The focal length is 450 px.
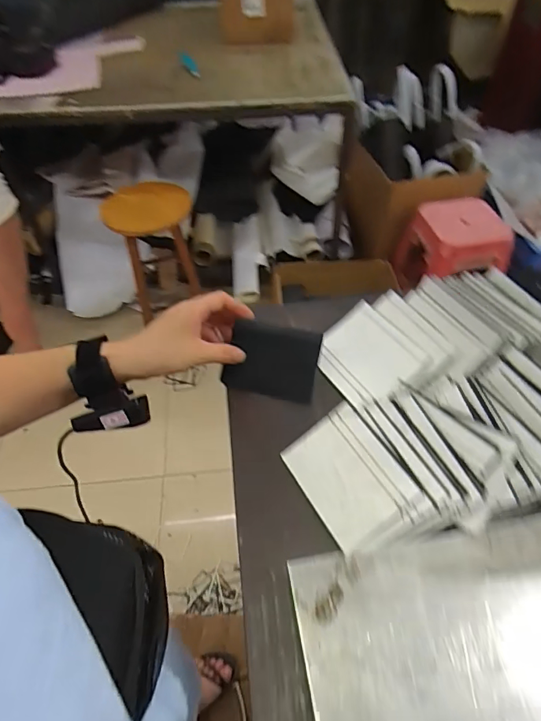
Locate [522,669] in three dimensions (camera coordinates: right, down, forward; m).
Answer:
(0.168, 0.207, 0.301)

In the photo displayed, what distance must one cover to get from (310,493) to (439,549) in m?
0.12

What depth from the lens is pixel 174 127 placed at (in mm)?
1800

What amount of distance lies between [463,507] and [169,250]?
5.504 ft

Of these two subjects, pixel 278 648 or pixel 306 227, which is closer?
pixel 278 648

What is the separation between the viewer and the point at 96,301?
1.88 meters

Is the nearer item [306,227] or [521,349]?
[521,349]

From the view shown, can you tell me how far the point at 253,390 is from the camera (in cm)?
49.0

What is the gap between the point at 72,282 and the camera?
1860 mm

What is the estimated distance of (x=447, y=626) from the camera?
0.32 meters

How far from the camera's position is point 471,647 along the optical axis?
1.007ft

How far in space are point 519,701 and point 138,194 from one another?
4.738ft

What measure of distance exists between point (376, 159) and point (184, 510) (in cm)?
155.9

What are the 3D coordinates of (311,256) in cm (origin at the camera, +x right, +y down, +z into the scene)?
(16.7, -42.6, 184.9)

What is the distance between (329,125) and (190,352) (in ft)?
6.09

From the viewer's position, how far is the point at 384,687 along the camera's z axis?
0.30 metres

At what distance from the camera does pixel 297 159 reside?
7.273 ft

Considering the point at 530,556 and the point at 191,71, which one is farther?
the point at 191,71

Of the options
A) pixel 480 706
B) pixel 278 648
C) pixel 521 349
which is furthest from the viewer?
pixel 521 349

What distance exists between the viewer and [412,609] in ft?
1.06

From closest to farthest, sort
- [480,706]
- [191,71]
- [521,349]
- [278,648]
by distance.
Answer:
[480,706]
[278,648]
[521,349]
[191,71]

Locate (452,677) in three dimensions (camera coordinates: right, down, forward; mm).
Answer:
(121, 211, 299)

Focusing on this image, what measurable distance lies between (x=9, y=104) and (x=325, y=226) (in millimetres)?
1131
